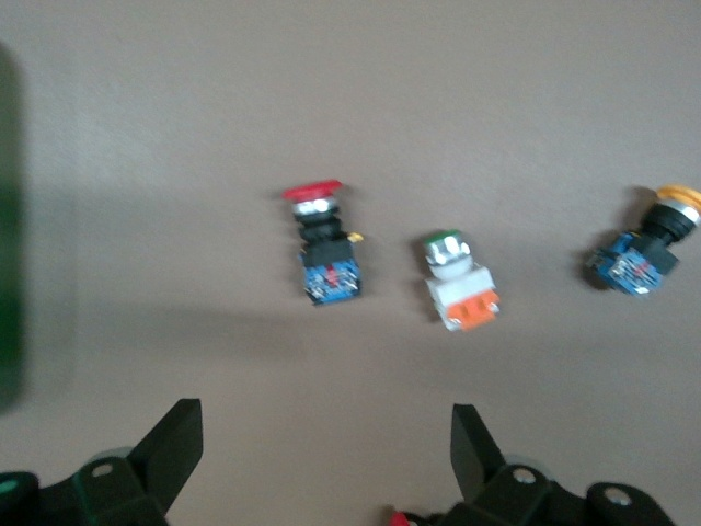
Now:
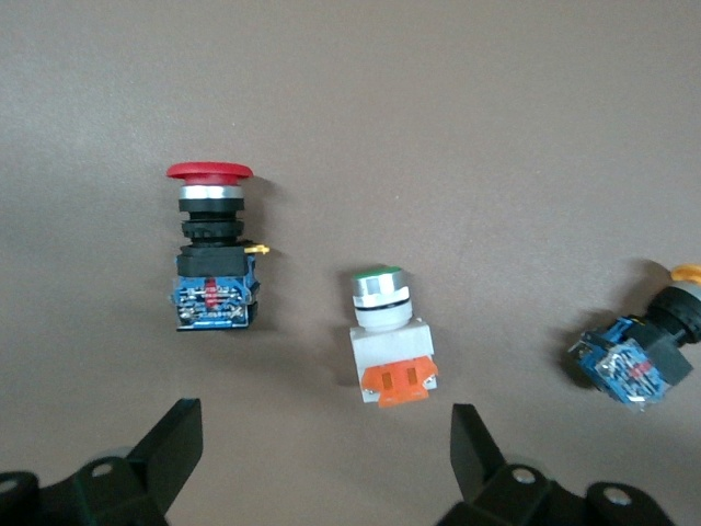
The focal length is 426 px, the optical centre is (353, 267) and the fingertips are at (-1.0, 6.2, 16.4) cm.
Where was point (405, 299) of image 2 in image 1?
[467, 253]
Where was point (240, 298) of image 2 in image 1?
[351, 274]
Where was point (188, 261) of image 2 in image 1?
[311, 256]
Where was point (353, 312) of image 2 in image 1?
[427, 268]
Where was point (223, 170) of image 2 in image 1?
[321, 186]
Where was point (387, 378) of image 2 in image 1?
[464, 310]
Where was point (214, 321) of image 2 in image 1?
[337, 294]
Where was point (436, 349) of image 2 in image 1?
[494, 283]
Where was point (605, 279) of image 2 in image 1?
[607, 207]
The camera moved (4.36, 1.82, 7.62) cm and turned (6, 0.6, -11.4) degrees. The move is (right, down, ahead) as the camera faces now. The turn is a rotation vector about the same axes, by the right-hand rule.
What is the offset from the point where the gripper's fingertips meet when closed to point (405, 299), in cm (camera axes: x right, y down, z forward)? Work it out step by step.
In image 1: (467, 253)
Lens distortion: small
With the camera's turn undone = (467, 253) rotated by (-6, -0.6, 11.4) degrees = (459, 320)
Disparity in x = 459 - 405 = 54 px
Pixels from centre = 459 - 353 = 106 px
Depth = (focal length * move right - pixels from centre * move ahead) / disparity = (426 * 4.36 - 106 * 7.62) / 54 = (1857.36 - 807.72) / 54 = 1049.64 / 54 = 19.4 cm
Right of the camera = (x - centre x) * depth / focal length = (405 - 353) * 19.4 / 426 = 2.4 cm
Down from the camera = (y - centre y) * depth / focal length = (299 - 267) * 19.4 / 426 = 1.5 cm
From the fingertips = (right, down, depth) - fingertips = (2.4, 1.5, 19.4) - (-1.0, 6.2, 16.4) = (3.4, -4.7, 3.0) cm
Between the fingers? no
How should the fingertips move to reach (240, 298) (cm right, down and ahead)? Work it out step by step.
In image 1: (351, 274)
Lens distortion: small
With the camera's turn undone = (351, 274) rotated by (-6, -0.6, 11.4) degrees = (341, 318)
Disparity in x = 341 - 240 = 101 px
Pixels from centre = 341 - 353 = -12 px
Depth = (focal length * move right - pixels from centre * move ahead) / disparity = (426 * 4.36 - (-12) * 7.62) / 101 = (1857.36 - (-91.44)) / 101 = 1948.8 / 101 = 19.3 cm
Right of the camera = (x - centre x) * depth / focal length = (240 - 353) * 19.3 / 426 = -5.1 cm
Down from the camera = (y - centre y) * depth / focal length = (298 - 267) * 19.3 / 426 = 1.4 cm
From the fingertips = (right, down, depth) - fingertips = (-5.1, 1.4, 19.3) - (-1.0, 6.2, 16.4) = (-4.1, -4.8, 2.9) cm
Between the fingers? no
